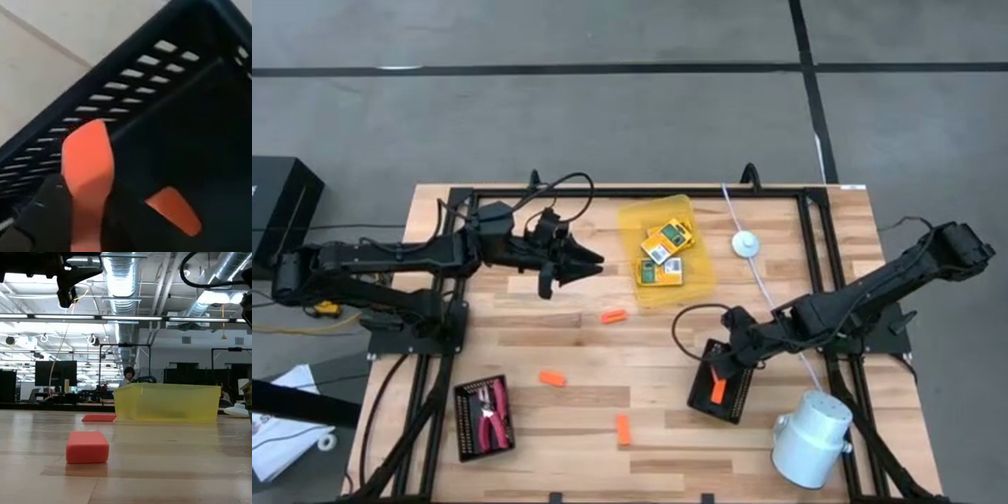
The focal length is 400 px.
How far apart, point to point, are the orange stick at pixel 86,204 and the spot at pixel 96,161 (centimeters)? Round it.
I get 1 centimeter.
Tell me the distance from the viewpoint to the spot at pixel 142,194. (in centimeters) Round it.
That's 18 centimeters.
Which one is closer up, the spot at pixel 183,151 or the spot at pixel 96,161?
It's the spot at pixel 96,161.
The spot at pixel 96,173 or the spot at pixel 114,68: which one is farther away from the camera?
The spot at pixel 114,68 is further away.
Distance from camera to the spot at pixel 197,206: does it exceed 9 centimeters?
Yes
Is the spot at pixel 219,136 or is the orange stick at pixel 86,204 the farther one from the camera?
The farther one is the spot at pixel 219,136.
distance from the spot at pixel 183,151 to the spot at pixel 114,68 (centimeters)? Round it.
Looks like 6 centimeters.
